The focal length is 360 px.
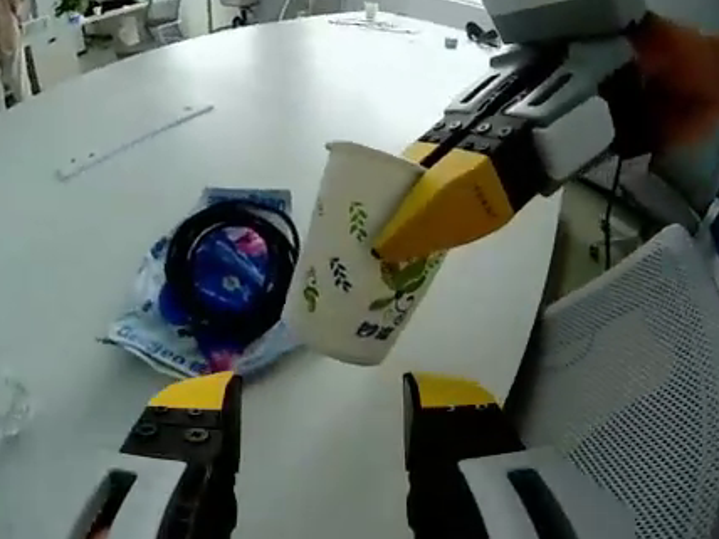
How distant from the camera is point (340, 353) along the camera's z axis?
5.40 inches

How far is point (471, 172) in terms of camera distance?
0.333ft

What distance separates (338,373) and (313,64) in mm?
742

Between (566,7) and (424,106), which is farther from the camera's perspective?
(424,106)

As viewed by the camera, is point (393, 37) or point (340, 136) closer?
point (340, 136)

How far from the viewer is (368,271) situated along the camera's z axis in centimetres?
12.7

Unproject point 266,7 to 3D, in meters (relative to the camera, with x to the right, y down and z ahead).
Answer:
(-0.432, -1.266, 1.335)

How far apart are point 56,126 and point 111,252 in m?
0.445

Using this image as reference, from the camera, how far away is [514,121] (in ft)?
0.341

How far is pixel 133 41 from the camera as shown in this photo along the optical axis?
7.580ft

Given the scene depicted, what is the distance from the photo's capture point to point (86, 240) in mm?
291

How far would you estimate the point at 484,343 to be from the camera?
282 millimetres

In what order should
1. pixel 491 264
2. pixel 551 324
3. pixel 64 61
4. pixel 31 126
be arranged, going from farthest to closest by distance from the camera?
1. pixel 64 61
2. pixel 31 126
3. pixel 491 264
4. pixel 551 324

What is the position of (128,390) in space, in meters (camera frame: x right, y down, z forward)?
(-0.163, 0.095, 0.208)

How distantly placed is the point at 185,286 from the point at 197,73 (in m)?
0.656

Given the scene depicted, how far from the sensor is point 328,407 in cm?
23.3

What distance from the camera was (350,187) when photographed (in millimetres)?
122

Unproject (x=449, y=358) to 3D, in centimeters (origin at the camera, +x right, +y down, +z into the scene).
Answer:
(7.1, 7.1, 27.0)

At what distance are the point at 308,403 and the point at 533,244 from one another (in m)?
0.300

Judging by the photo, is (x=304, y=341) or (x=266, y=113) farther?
(x=266, y=113)

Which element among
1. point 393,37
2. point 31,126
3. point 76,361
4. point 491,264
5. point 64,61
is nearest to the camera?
point 76,361

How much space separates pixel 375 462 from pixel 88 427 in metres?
0.202

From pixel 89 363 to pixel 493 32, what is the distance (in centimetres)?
176.7
